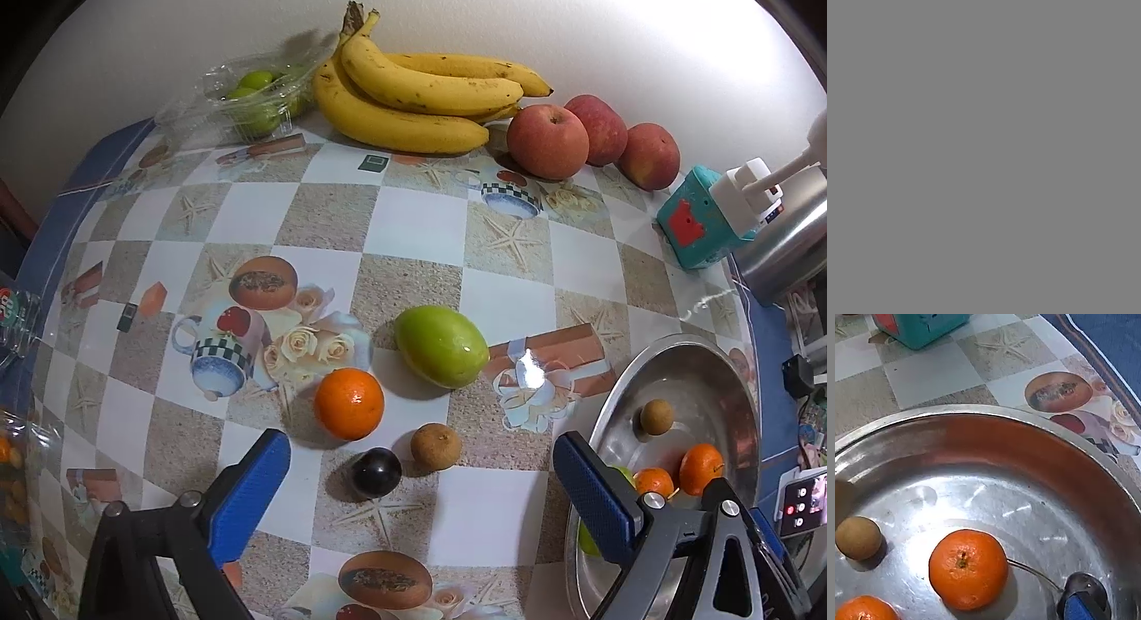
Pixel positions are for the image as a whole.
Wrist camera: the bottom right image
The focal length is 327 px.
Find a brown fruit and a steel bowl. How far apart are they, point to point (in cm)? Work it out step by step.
Brown fruit: at (858, 537), depth ≈ 17.6 cm
Steel bowl: at (945, 417), depth ≈ 18.7 cm
Offset in the image plane ≈ 8.4 cm
Depth offset = 18.7 - 17.6 = 1.1 cm
Straight-line distance = sqrt(offset in the image plane^2 + depth offset^2) = sqrt(8.4^2 + 1.1^2) = 8.5 cm
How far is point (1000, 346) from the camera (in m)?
0.248
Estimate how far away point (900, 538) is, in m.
0.195
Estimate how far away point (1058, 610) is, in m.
0.158
